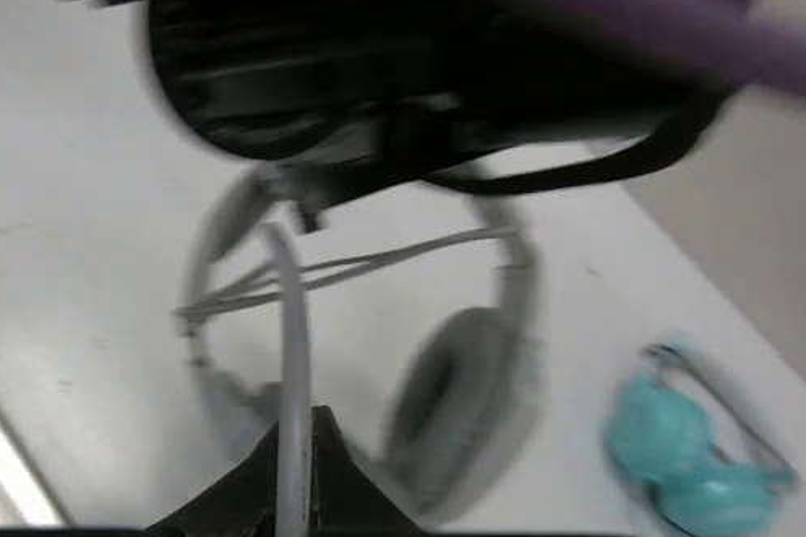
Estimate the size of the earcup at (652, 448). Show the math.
Physical size ≈ 8.3 cm
Edges: (636, 480), (681, 393)
Size in pixels = √((681 - 636)² + (480 - 393)²) = 98 px
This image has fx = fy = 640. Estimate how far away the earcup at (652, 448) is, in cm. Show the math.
Depth = focal length · physical size / size in pixels = 640 · 8.3 / 98 = 54.2 cm
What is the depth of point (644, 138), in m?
0.137
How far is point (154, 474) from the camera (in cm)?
44.5
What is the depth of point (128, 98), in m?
0.584
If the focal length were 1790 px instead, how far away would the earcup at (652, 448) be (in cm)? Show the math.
Depth = focal length · physical size / size in pixels = 1790 · 8.3 / 98 = 151.6 cm
